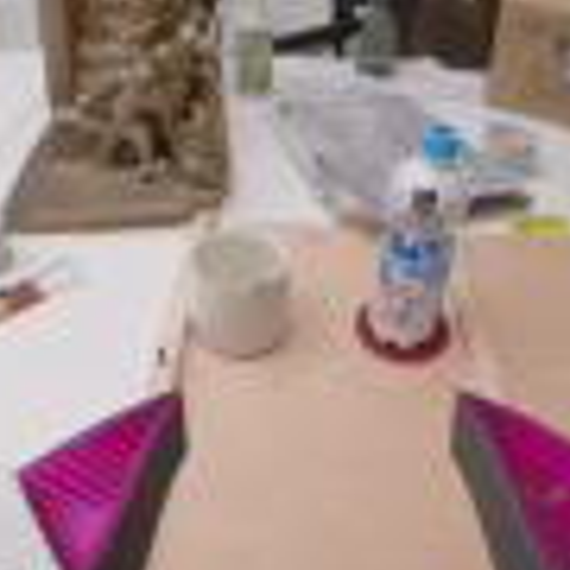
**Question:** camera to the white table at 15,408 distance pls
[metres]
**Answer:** 0.426 metres

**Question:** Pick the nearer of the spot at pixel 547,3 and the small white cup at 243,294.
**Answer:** The small white cup at 243,294

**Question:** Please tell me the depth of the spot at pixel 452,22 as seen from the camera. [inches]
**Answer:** 78.1 inches

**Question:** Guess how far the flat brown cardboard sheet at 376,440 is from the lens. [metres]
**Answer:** 0.428 metres

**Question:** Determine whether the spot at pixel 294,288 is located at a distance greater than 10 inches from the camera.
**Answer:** Yep

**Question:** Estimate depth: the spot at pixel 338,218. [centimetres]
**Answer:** 64.0 centimetres

